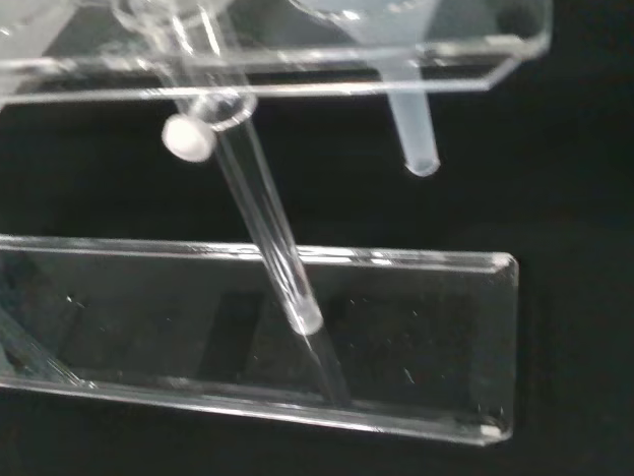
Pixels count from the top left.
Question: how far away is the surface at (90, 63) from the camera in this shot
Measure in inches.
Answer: 6.4 inches.

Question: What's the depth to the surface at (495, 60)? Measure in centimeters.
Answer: Approximately 13.4 centimeters.

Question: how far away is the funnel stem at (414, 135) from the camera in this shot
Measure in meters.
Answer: It's about 0.195 meters away.

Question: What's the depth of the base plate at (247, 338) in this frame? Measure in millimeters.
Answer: About 317 millimeters from the camera.

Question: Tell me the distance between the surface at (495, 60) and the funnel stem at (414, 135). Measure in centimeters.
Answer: ~6.2 centimeters

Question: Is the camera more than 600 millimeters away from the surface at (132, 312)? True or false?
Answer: false

